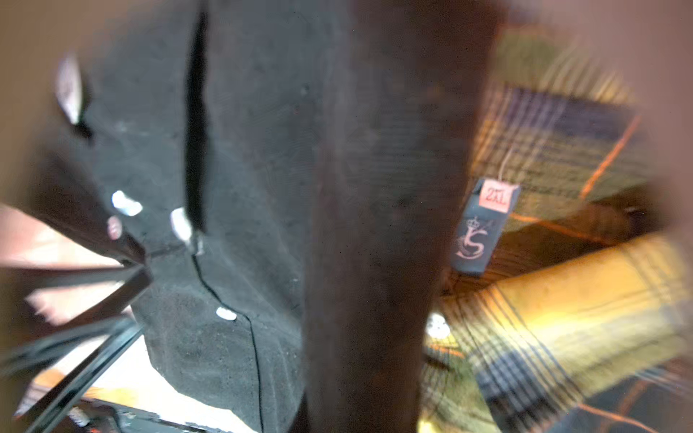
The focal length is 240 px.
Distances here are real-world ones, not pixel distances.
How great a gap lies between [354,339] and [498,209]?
0.218 feet

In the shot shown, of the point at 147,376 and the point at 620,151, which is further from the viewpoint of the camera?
the point at 147,376

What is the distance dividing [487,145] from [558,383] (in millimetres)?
77

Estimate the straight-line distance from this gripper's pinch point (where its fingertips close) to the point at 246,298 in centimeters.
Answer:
6.7

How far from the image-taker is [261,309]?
136mm

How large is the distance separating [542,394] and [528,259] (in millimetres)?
42

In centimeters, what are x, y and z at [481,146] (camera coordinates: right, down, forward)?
(4.9, -2.2, 8.5)

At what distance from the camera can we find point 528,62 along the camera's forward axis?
0.076 metres

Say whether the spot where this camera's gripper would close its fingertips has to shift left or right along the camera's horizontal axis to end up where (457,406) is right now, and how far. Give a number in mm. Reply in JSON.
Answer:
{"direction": "right", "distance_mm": 50}

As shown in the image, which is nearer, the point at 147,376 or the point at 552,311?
the point at 552,311

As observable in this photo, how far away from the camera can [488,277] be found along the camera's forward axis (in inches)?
3.67

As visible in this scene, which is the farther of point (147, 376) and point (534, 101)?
point (147, 376)

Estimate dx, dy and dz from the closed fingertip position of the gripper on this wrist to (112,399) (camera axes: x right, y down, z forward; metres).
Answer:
(-0.346, 0.213, 0.272)

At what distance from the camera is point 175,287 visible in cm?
13.9

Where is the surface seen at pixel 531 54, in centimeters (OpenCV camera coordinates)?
(5.9, -4.6, 7.5)

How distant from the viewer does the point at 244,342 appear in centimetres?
15.1

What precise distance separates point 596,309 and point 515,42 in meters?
0.081

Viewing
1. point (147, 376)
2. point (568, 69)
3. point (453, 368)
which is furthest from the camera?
point (147, 376)

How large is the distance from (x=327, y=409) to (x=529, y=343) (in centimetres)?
6.9

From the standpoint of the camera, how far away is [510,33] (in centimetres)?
7.6

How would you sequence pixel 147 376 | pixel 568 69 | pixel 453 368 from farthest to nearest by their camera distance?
1. pixel 147 376
2. pixel 453 368
3. pixel 568 69

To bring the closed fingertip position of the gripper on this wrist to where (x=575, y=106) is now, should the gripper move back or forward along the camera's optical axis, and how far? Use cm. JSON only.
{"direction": "back", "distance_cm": 2.1}

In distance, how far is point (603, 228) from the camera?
79 mm

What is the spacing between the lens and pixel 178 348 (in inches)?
6.04

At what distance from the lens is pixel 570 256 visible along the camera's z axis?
0.272 feet

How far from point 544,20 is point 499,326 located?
0.092m

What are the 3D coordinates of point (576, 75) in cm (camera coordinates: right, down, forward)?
(7.1, -3.9, 7.3)
